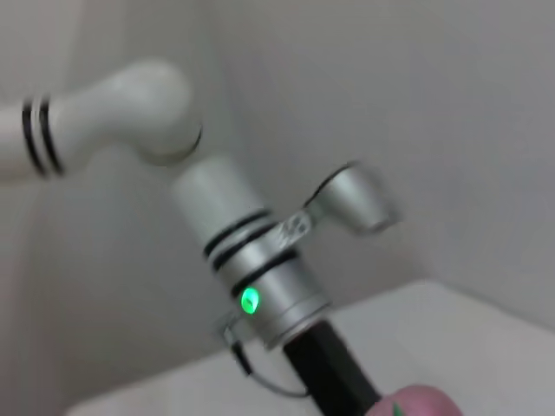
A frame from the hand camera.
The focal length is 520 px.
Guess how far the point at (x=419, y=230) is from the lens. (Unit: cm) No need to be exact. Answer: It's about 83 centimetres away.
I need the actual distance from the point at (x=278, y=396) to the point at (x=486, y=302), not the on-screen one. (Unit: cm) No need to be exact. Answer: Just about 33 centimetres.
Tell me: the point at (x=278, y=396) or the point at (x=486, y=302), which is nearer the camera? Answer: The point at (x=278, y=396) is closer to the camera.
